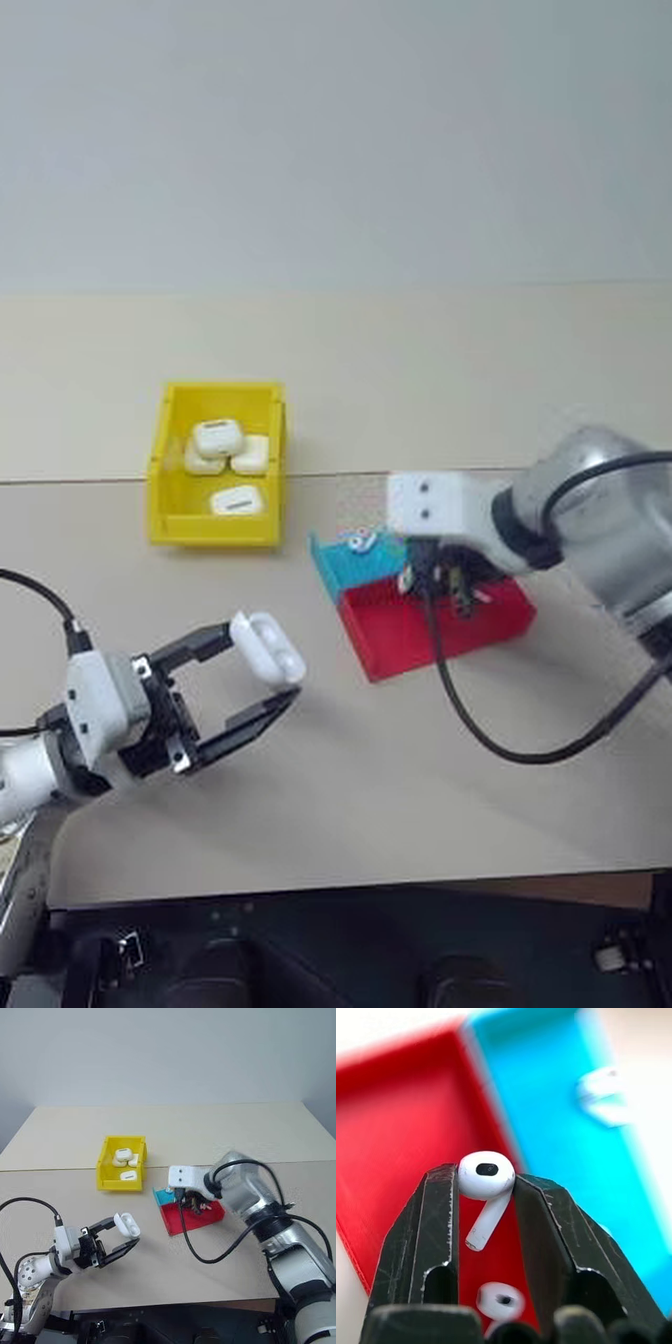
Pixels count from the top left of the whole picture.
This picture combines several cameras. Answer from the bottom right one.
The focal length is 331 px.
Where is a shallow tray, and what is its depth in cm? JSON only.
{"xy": [380, 1169], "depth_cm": 13.9}
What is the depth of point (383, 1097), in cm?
14.1
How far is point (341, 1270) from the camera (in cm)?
13.6
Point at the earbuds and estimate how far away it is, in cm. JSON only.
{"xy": [483, 1184], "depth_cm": 9.6}
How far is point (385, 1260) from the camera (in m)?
0.061
